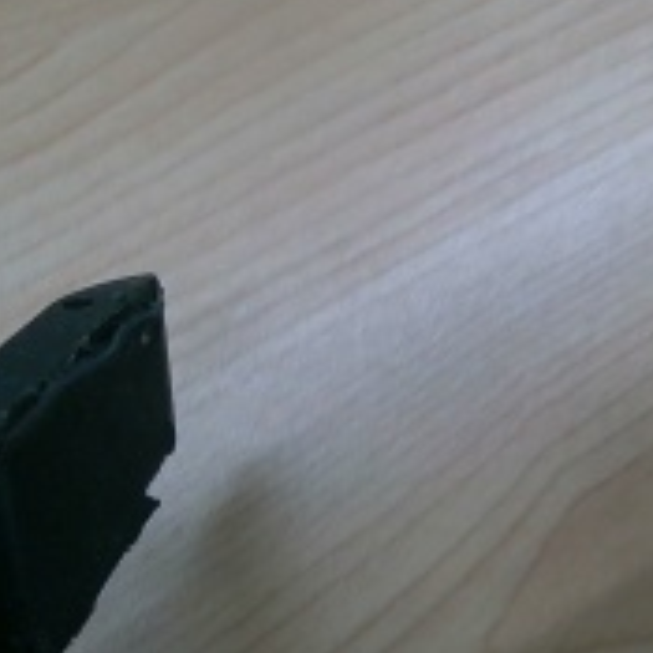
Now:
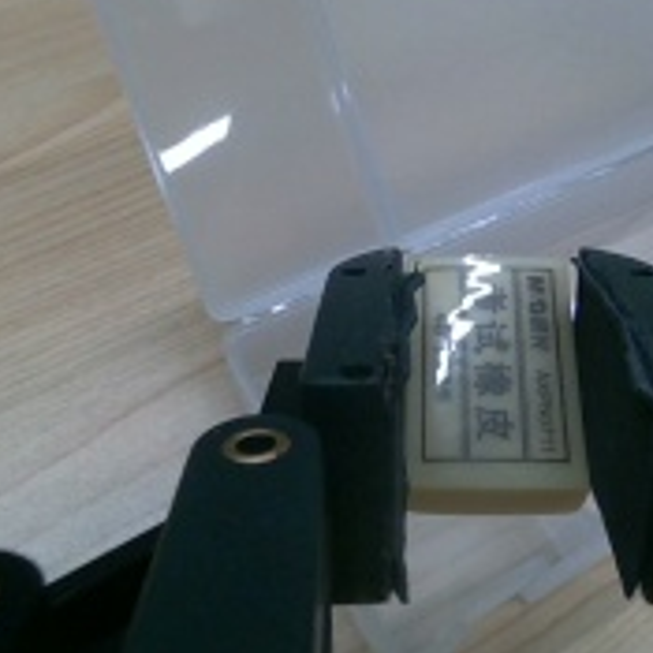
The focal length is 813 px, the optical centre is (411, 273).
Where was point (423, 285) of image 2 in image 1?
out of view
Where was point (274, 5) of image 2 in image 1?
out of view
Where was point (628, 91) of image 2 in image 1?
out of view
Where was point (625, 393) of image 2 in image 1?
on the gripper
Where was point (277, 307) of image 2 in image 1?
out of view
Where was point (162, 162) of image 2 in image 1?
out of view
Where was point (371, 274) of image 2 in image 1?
on the gripper
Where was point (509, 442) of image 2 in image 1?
out of view
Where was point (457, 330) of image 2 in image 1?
out of view
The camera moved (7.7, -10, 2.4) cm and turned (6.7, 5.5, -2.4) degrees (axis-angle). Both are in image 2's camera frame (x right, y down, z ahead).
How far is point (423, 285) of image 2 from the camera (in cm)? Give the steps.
Match in image 1: out of view, so can't triangulate
Estimated depth ≈ 11.4 cm
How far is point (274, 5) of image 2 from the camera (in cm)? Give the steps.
Match in image 1: out of view, so can't triangulate
Estimated depth ≈ 16.0 cm
